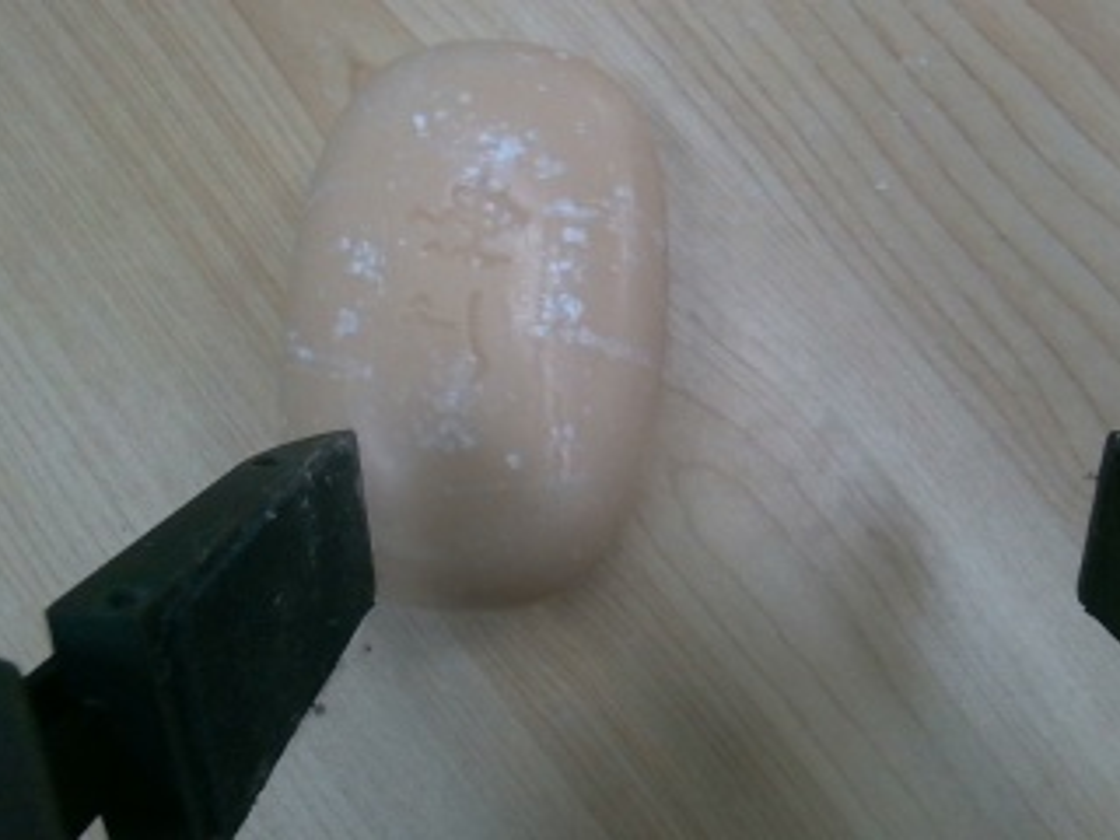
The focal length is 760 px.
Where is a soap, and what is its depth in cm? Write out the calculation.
Position in the image: (477, 330)
Opposite edges: (287, 310), (664, 339)
Size in the image = √((664 − 287)² + (339 − 310)²) = 378 px
Actual size ≈ 5.5 cm
Depth = focal length × actual size / size in the image = 760 × 5.5 / 378 = 11.1 cm
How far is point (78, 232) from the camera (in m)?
0.137
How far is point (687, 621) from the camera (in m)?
0.127
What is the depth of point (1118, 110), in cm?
14.4
